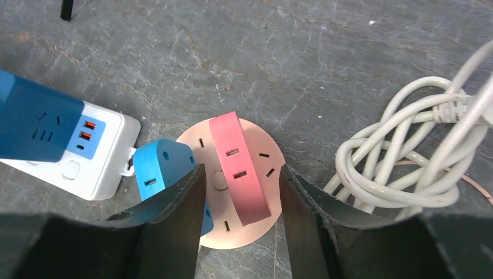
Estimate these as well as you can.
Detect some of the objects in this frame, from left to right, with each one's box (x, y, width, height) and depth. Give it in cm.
1. blue plastic block: [0, 70, 84, 92]; 18.9 cm
2. white power strip: [0, 102, 141, 99]; 21.1 cm
3. blue plastic block: [66, 115, 40, 44]; 21.8 cm
4. blue plastic block: [133, 139, 80, 96]; 14.1 cm
5. round beige disc: [176, 119, 109, 130]; 18.4 cm
6. pink rectangular block: [209, 112, 62, 114]; 13.0 cm
7. coiled white cable: [324, 41, 169, 179]; 19.5 cm

